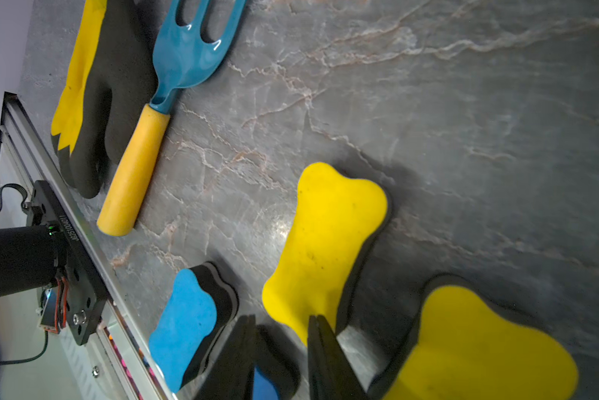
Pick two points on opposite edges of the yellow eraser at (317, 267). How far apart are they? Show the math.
Physical size: about 6.5 cm
Opposite edges: (293, 330), (352, 178)
Apparent size = sqrt((352 - 293)^2 + (330 - 178)^2) = 163 px
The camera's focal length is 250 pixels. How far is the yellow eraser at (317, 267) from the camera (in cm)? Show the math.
Depth = focal length * physical size / apparent size = 250 * 6.5 / 163 = 10.0 cm
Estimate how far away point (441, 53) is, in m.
0.100
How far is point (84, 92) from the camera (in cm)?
19.3
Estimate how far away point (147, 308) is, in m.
0.204
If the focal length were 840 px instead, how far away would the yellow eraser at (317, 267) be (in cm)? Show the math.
Depth = focal length * physical size / apparent size = 840 * 6.5 / 163 = 33.5 cm
